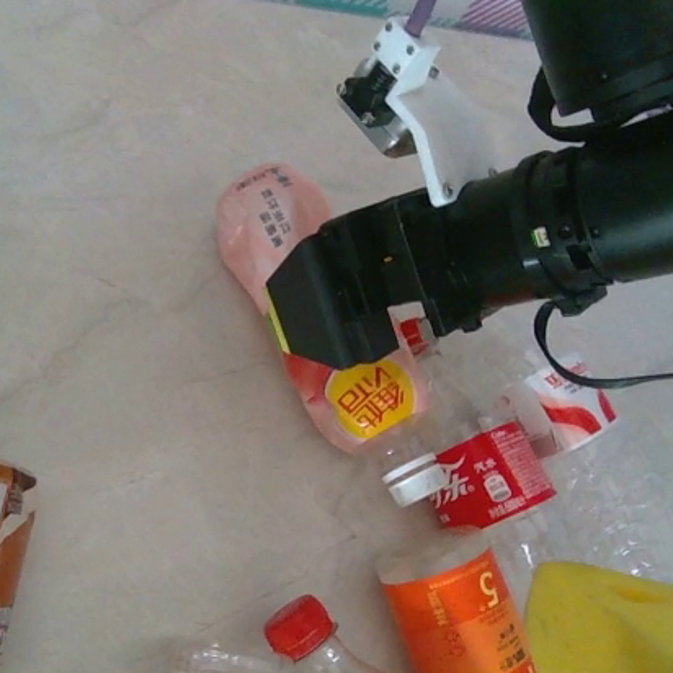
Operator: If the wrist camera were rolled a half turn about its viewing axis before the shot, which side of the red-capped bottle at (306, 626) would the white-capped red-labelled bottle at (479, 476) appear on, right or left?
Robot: left
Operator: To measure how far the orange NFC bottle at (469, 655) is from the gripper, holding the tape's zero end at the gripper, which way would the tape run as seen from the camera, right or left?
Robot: right
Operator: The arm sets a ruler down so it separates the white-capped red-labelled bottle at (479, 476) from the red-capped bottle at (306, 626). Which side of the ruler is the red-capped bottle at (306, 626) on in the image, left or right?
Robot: left
